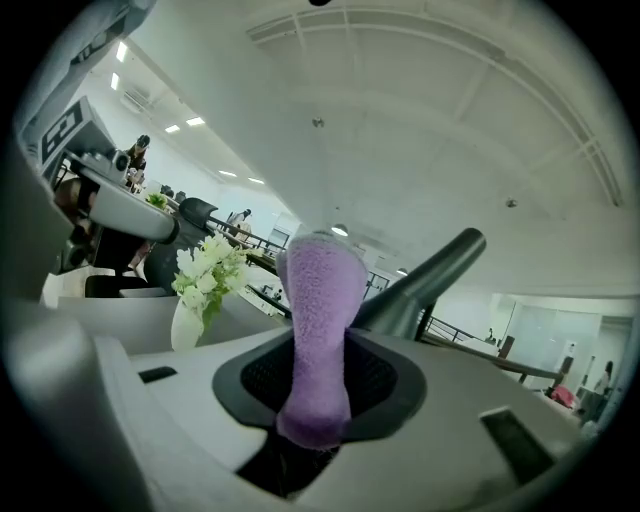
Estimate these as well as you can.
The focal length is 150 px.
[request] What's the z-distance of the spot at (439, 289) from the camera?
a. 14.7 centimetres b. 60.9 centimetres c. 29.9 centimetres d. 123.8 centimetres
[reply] a.
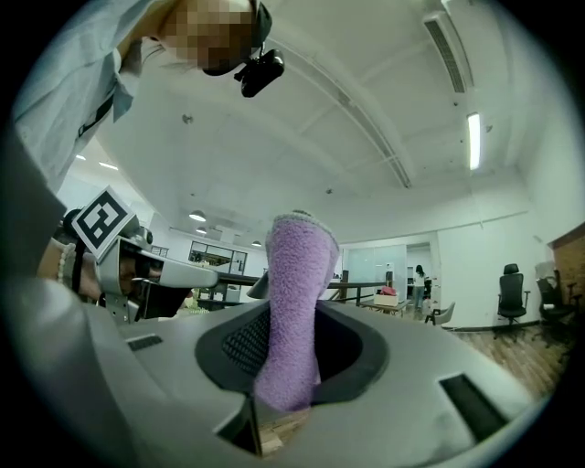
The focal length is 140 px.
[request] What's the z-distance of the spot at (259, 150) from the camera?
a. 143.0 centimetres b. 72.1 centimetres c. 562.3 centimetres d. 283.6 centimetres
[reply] d.
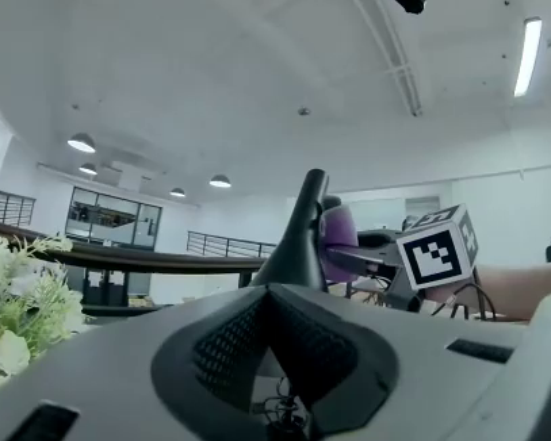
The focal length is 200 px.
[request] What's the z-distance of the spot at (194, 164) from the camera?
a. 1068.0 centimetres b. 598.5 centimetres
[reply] b.
